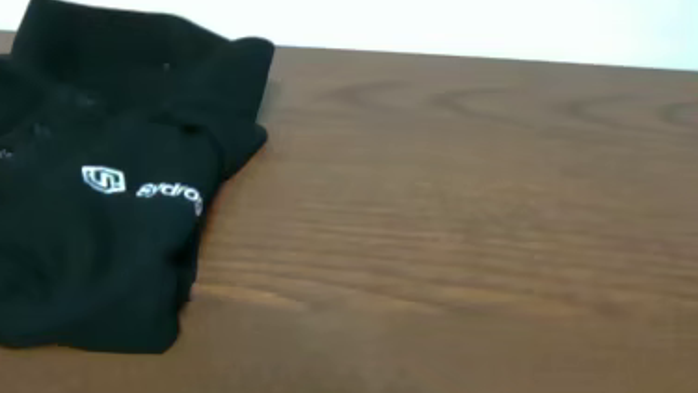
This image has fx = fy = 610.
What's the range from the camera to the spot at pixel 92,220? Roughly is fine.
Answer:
The spot at pixel 92,220 sits about 33 cm away.
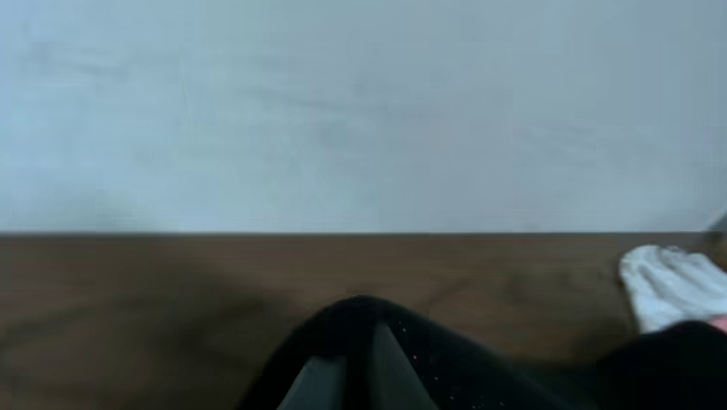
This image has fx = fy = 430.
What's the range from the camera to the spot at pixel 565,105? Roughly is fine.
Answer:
The spot at pixel 565,105 sits about 45 cm away.
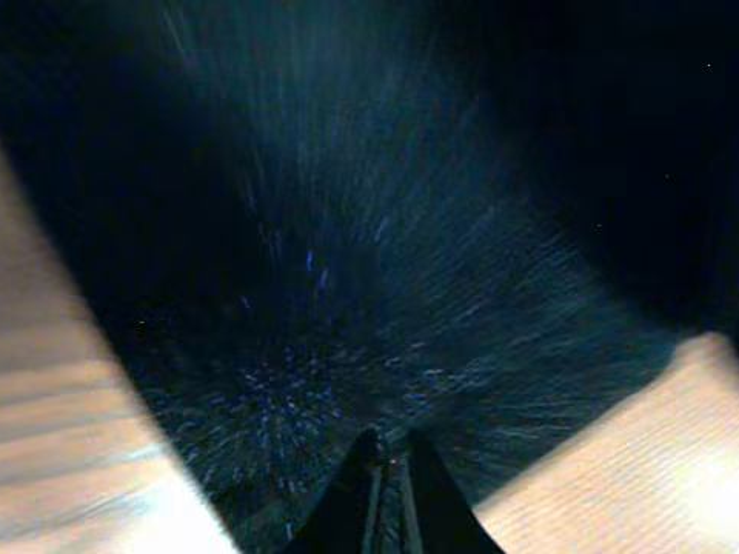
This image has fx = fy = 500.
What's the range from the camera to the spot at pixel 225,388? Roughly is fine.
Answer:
The spot at pixel 225,388 sits about 18 cm away.
